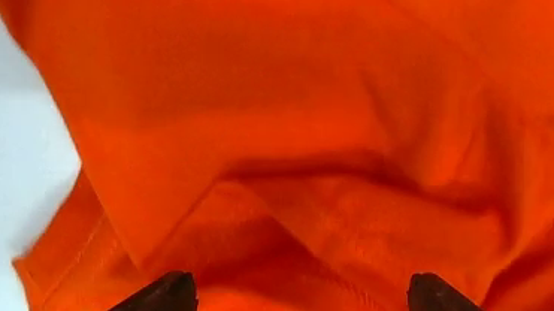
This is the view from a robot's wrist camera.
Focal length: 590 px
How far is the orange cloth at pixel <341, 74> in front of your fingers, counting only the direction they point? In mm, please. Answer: The gripper's remaining advance to be level with the orange cloth at pixel <341, 74> is 75 millimetres.
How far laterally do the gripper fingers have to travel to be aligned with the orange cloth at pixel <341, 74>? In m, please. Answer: I need to move sideways to line up with the orange cloth at pixel <341, 74>, and the move is 0.012 metres right.
